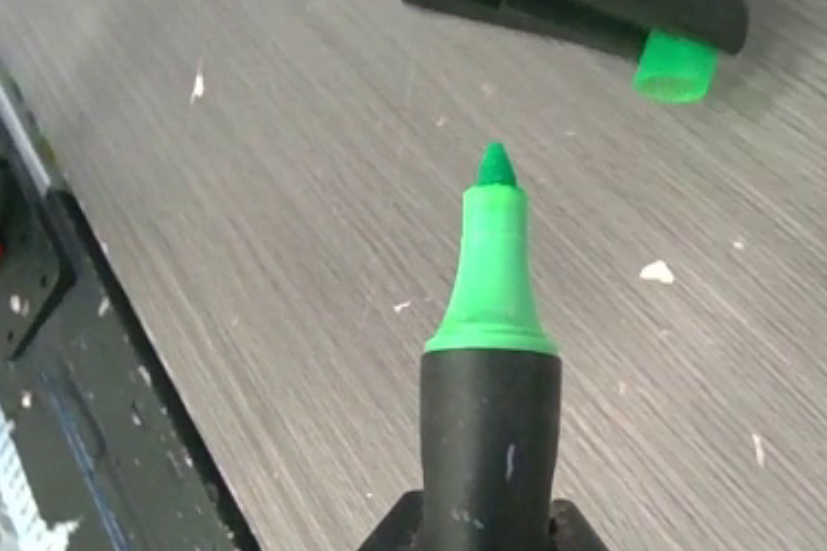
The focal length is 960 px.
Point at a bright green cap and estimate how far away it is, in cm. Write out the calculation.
Pixel: (673, 76)
Edges: (639, 59), (710, 83)
Size in pixels = sqrt((710 - 639)^2 + (83 - 59)^2) = 75 px
Real size: about 2.1 cm
Depth = focal length * real size / size in pixels = 960 * 2.1 / 75 = 26.9 cm
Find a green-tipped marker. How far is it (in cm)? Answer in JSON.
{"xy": [490, 355], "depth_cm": 10.7}
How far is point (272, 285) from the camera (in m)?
0.410
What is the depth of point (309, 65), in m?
0.416
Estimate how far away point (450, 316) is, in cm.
11.3
